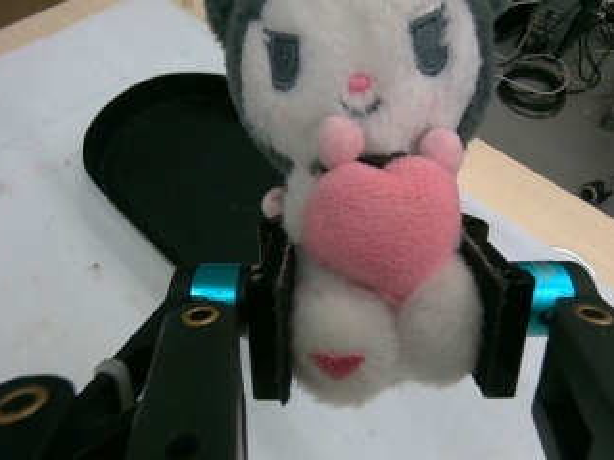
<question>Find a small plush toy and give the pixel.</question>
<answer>(371, 181)</answer>
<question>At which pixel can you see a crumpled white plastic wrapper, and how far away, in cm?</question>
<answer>Crumpled white plastic wrapper not visible.</answer>
